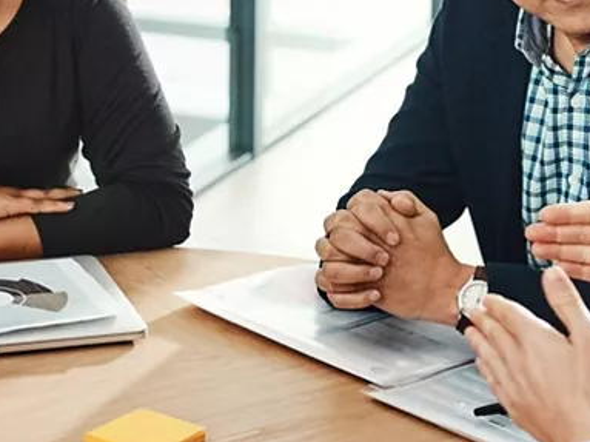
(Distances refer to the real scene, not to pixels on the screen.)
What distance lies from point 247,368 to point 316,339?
97 mm

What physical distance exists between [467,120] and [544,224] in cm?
55

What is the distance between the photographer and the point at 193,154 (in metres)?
5.17

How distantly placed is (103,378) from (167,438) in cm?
20

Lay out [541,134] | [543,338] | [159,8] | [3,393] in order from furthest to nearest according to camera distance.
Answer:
[159,8] > [541,134] > [3,393] > [543,338]

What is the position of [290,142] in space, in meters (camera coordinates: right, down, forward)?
(-0.01, -0.22, 5.66)

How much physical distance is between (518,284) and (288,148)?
3.39 m

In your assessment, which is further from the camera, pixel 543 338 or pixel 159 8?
pixel 159 8

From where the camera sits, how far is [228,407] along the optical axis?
196cm

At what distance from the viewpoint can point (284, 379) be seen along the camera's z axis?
2049 mm

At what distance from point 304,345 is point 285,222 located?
2922mm

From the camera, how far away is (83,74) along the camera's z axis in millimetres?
2743

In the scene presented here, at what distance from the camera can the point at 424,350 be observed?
2.12m

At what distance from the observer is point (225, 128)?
17.6 ft

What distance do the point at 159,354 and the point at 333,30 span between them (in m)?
3.81

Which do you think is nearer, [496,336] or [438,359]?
[496,336]

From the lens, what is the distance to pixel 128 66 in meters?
2.73

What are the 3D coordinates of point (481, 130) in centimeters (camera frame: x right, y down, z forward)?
(23, -11, 259)

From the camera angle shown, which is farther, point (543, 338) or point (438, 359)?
point (438, 359)

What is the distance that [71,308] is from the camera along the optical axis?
2215 mm

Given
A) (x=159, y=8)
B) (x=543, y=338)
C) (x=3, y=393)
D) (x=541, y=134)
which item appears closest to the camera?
(x=543, y=338)

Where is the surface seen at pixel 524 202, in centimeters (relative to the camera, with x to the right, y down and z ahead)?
(29, -2, 258)

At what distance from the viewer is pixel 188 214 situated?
2603 millimetres
